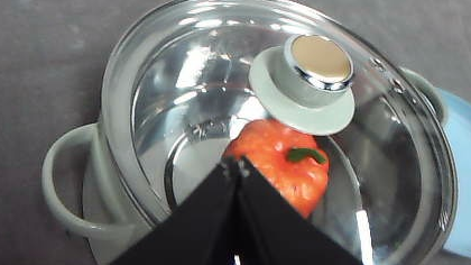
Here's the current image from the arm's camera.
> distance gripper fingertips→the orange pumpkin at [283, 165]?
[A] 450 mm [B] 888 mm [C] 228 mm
C
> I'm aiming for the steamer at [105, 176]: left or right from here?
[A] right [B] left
B
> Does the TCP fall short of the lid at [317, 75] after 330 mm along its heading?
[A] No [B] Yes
A
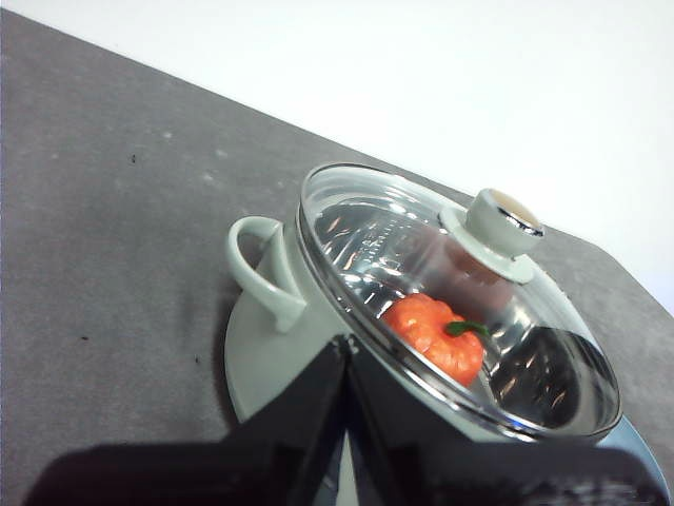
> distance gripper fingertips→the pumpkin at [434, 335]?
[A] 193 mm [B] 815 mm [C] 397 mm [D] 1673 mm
A
